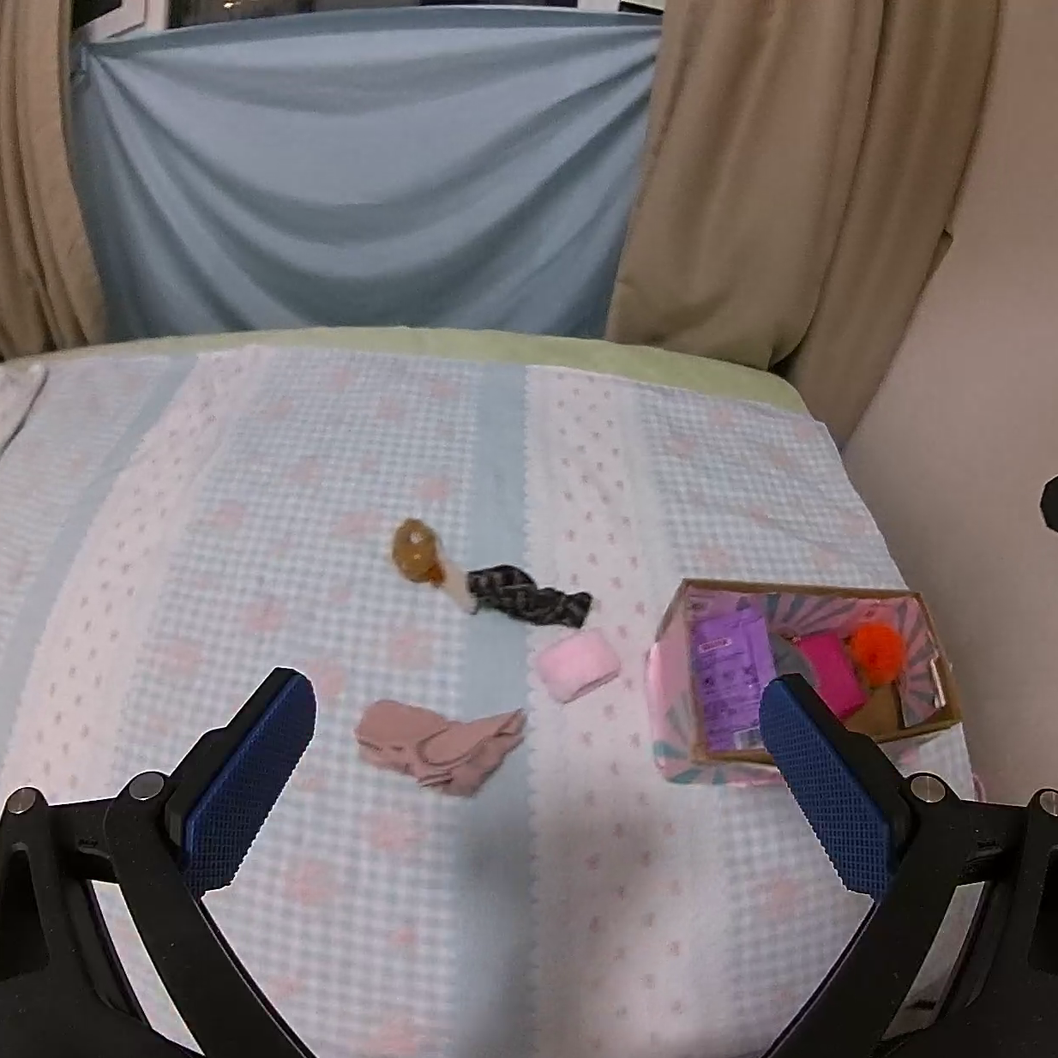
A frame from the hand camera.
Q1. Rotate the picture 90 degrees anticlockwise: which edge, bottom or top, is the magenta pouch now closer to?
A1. top

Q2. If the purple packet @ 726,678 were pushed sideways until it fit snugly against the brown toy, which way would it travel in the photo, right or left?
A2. left

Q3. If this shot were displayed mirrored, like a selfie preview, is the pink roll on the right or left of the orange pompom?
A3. right

